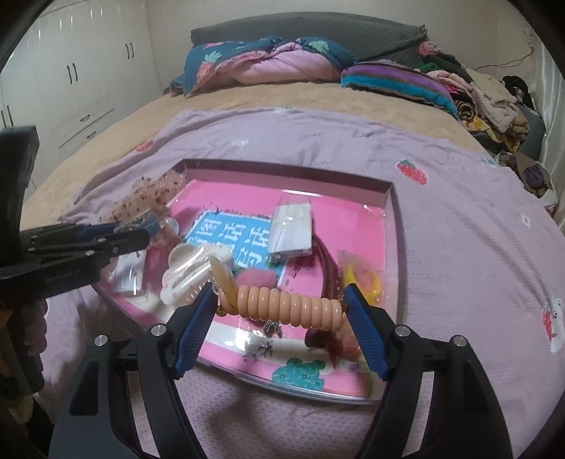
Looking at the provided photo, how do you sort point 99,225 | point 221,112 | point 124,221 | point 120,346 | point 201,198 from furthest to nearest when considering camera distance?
1. point 221,112
2. point 201,198
3. point 124,221
4. point 99,225
5. point 120,346

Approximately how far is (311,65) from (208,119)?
801 millimetres

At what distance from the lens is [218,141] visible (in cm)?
39.9

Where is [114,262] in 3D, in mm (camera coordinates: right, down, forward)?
(-205, 38, 207)

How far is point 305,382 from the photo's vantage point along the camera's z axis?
12.9 cm

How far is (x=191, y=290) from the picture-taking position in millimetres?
164

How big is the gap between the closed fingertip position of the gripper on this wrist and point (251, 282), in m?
0.03

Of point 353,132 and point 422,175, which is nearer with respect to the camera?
point 422,175

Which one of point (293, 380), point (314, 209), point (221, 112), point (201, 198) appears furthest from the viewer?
point (221, 112)

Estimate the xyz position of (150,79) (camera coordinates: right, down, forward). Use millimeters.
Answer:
(-1605, -1879, 1805)

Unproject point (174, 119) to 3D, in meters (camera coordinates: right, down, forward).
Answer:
(-0.330, -0.351, 0.553)

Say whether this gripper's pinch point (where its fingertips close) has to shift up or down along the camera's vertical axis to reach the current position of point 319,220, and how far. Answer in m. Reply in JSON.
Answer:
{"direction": "up", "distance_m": 0.050}

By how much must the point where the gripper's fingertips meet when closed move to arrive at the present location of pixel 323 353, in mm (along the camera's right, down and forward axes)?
(32, 56, 14)

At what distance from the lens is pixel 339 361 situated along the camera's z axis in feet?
0.45

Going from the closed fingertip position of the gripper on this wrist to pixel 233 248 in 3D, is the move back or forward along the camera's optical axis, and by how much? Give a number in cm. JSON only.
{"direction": "forward", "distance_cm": 8.8}

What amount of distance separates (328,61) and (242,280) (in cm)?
121.0

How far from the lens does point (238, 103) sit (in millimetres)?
689

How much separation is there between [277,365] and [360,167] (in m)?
0.29

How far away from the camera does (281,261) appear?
202 mm

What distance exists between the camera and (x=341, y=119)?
457 mm

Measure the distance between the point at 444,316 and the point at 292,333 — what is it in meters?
0.14

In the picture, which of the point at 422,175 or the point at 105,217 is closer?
the point at 105,217

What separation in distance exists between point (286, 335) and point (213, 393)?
0.07 m

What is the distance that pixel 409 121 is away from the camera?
0.52m

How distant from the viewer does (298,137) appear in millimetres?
387

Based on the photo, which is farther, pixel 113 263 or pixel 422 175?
pixel 422 175

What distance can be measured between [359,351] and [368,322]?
8.4 cm
